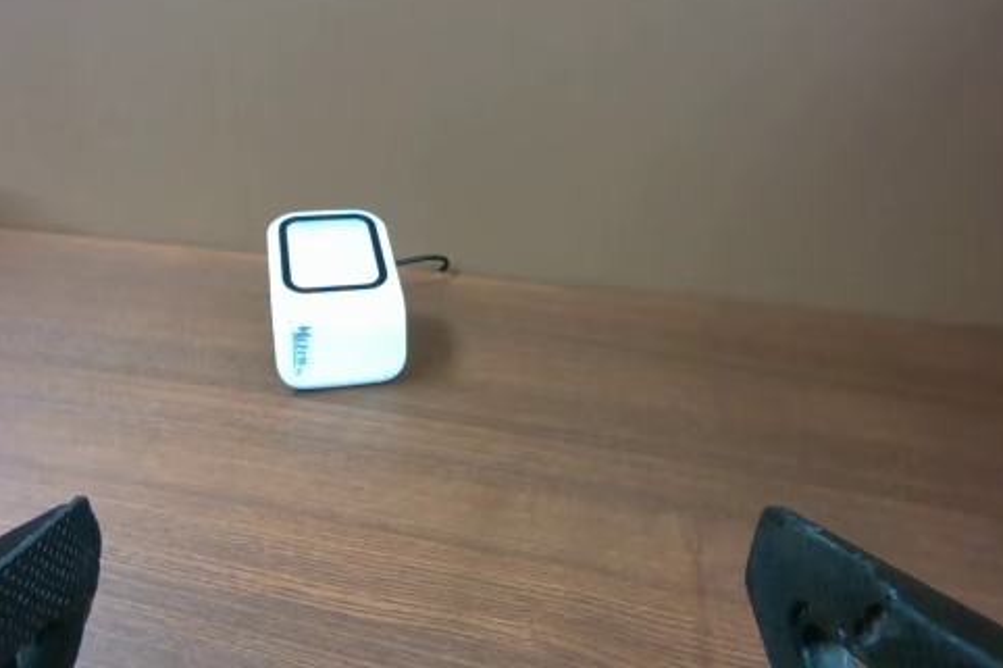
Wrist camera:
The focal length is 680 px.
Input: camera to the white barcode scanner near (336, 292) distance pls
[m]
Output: The white barcode scanner near (336, 292) sits 0.464 m from the camera.
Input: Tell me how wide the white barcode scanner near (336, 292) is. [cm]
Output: The physical width of the white barcode scanner near (336, 292) comes out to 9.0 cm.
